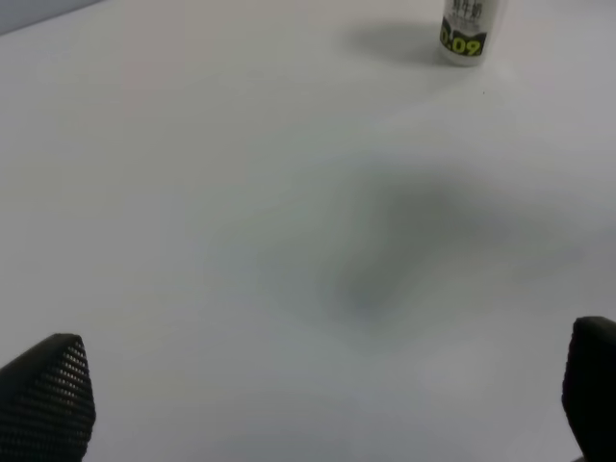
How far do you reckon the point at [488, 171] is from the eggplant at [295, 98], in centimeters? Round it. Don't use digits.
No eggplant in view.
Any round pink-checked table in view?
No.
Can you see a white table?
Yes.
